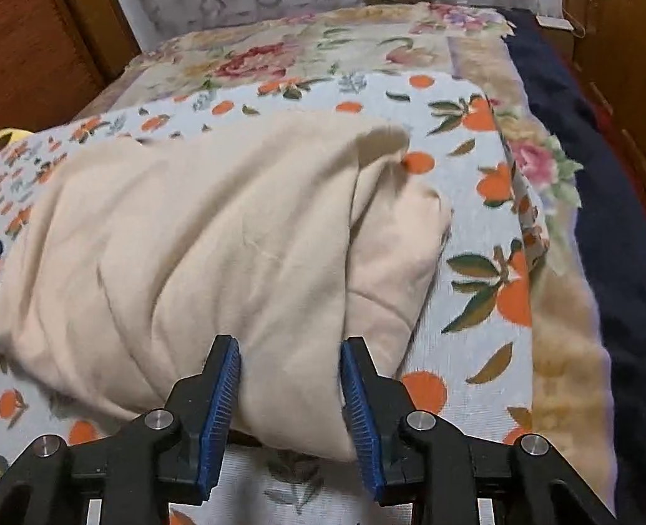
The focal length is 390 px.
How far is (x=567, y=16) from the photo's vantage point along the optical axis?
1406mm

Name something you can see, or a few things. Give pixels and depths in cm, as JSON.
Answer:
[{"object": "floral bedspread", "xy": [324, 50], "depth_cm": 97.2}]

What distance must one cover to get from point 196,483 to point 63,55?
4.421 feet

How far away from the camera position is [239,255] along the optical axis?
13.8cm

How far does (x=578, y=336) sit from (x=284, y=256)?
1.392ft

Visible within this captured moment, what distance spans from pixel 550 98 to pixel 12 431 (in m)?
0.971

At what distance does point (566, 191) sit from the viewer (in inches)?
21.30

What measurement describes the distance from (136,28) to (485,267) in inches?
90.86

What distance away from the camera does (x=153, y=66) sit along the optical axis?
3.782 feet

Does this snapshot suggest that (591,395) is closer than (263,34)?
Yes

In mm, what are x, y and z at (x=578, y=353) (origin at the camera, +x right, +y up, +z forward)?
(302, -107, 387)

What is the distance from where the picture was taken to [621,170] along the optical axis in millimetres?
536

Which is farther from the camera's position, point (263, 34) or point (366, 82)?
point (263, 34)

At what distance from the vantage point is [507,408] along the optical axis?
13.8cm

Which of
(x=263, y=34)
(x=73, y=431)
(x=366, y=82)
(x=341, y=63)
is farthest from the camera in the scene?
(x=263, y=34)

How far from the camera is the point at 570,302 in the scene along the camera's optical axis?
43.0cm

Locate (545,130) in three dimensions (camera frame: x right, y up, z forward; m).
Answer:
(0.430, 0.246, 0.640)

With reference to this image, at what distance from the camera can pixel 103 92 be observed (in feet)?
3.602
